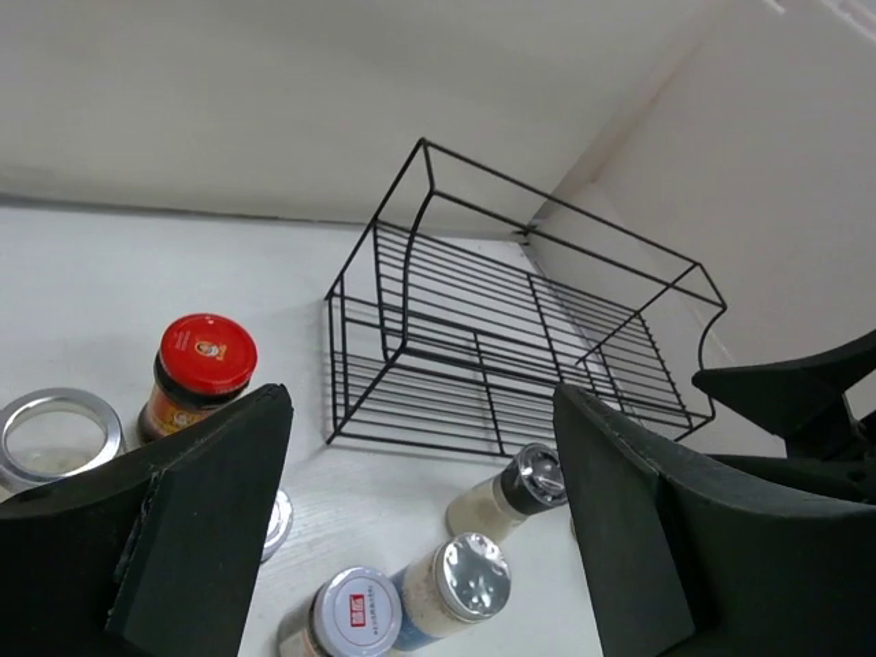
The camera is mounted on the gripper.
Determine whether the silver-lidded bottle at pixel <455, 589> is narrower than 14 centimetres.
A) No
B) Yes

B

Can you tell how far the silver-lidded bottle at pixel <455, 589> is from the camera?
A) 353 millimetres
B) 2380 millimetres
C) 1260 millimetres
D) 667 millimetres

A

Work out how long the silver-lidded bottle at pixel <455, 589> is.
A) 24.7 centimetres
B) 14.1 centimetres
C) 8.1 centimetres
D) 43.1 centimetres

C

